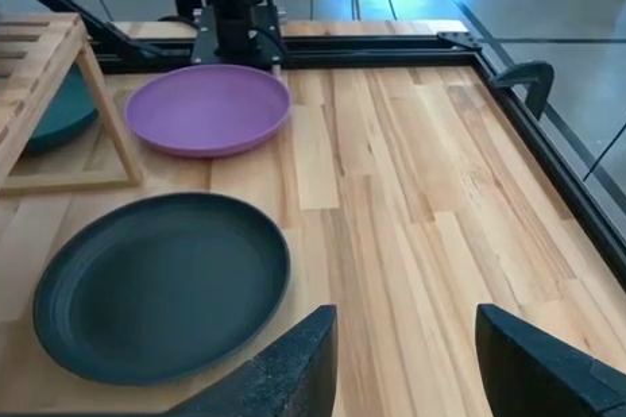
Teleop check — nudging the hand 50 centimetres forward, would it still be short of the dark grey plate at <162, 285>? No.
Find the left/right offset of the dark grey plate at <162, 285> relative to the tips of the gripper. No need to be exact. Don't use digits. Left: nineteen centimetres.
